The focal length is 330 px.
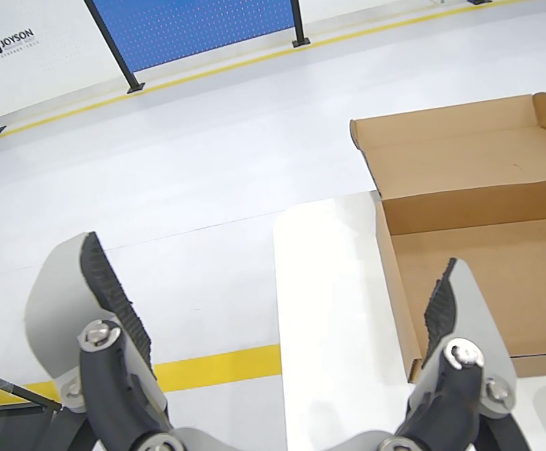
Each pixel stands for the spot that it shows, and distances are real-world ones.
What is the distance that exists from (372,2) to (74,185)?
2551mm

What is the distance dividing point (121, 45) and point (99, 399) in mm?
3364

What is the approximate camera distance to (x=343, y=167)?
5.360 feet

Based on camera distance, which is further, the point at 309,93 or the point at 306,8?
the point at 306,8

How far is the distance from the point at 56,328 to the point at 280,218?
0.459 metres

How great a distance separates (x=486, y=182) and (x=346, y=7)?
2.750 meters

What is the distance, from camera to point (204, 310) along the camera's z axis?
1.233m

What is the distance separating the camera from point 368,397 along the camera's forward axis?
325 millimetres

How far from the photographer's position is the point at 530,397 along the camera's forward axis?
11.52 inches

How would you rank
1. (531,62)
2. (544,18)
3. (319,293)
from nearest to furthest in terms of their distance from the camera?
(319,293)
(531,62)
(544,18)

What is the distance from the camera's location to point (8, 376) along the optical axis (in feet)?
3.834

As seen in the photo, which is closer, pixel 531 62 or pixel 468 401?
pixel 468 401

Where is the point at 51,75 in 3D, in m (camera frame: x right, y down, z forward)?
(-1.894, -1.282, 2.820)

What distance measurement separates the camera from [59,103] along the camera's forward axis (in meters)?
3.005

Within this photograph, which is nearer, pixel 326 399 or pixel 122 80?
pixel 326 399

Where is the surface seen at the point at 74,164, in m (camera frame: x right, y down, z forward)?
(-1.349, -0.415, 2.238)

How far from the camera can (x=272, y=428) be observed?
0.921m

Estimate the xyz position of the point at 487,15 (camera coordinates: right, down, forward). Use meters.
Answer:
(1.588, -1.563, 2.399)

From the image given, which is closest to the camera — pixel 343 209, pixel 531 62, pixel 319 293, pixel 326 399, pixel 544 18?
pixel 326 399

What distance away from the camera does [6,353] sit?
1250 millimetres

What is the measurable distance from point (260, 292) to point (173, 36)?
2.513 m

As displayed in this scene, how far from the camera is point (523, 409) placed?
0.940 feet

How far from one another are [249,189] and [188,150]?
0.619 meters
